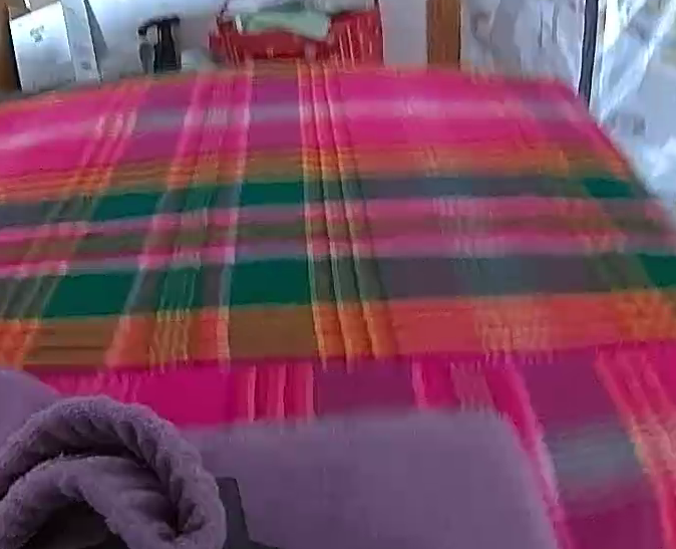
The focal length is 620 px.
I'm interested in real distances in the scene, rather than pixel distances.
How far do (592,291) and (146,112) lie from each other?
0.316 m

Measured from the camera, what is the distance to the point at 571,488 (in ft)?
0.609

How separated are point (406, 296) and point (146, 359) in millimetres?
110

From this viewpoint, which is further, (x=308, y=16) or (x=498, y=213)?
(x=308, y=16)

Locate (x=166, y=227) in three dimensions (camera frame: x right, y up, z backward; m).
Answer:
(-0.085, 0.024, -0.301)

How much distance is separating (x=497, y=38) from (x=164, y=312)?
1.511 m

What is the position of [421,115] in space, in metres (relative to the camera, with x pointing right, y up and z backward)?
(0.059, 0.105, -0.404)

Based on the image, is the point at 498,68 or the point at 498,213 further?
the point at 498,68

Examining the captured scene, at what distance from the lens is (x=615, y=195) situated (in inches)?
13.02

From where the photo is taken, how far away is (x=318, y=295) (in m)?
0.259

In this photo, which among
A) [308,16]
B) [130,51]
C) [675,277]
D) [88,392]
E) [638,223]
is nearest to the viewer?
[88,392]

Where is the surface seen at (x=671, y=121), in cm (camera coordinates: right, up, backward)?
(100.8, 45.5, -159.1)

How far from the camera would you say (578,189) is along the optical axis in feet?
1.093

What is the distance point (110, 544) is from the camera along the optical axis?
3.41 inches

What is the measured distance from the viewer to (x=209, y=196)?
1.065 ft

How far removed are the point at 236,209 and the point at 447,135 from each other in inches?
5.91

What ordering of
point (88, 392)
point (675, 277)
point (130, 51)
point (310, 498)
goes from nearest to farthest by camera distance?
point (310, 498)
point (88, 392)
point (675, 277)
point (130, 51)

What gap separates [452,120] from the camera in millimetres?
398

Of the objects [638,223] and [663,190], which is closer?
[638,223]

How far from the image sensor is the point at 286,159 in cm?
35.7

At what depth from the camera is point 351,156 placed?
35.7cm

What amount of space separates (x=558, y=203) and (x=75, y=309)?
0.251 m

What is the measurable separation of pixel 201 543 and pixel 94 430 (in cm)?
3.1
